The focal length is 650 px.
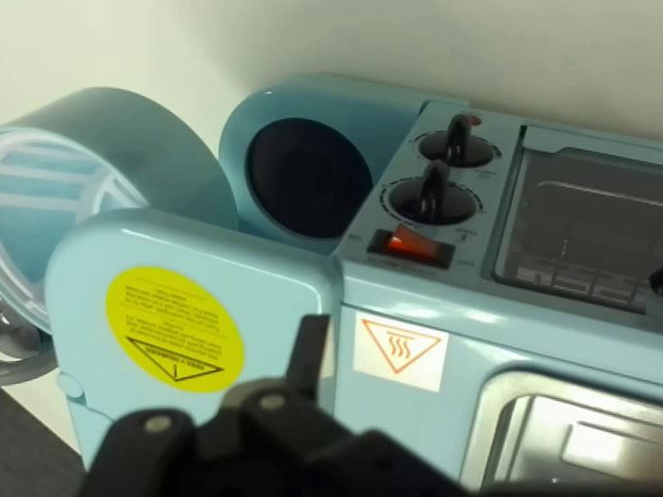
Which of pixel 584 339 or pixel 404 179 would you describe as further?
pixel 404 179

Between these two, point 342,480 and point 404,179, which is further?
point 404,179

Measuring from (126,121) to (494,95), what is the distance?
213 mm

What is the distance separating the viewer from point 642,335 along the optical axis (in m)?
0.211

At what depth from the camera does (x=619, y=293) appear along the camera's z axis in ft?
0.765

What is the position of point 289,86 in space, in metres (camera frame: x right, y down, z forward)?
(-0.025, -0.100, 0.405)

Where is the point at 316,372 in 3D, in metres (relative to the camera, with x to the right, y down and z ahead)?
(-0.003, 0.024, 0.129)

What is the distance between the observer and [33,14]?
47.0 centimetres

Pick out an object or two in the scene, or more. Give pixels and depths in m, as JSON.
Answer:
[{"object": "blue lid", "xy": [269, 286], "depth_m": 0.239}, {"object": "white hot-surface label", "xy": [399, 352], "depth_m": 0.245}, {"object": "white tabletop", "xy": [608, 37], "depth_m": 0.344}, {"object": "large pale blue breakfast maker", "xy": [411, 286], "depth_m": 0.229}, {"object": "bright red-orange rocker switch", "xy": [416, 244], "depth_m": 0.241}, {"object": "yellow oval sticker", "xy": [175, 328], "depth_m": 0.268}]

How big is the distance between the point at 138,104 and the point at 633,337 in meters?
0.219

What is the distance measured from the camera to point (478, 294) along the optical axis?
8.91 inches

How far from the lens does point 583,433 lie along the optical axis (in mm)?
239

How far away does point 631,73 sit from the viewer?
1.145 ft

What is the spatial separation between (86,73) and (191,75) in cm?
8.5

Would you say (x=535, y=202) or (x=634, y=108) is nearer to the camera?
(x=535, y=202)

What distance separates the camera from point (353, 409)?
0.267 meters

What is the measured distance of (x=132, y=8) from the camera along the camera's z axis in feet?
1.442

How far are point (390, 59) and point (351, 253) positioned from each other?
195 mm
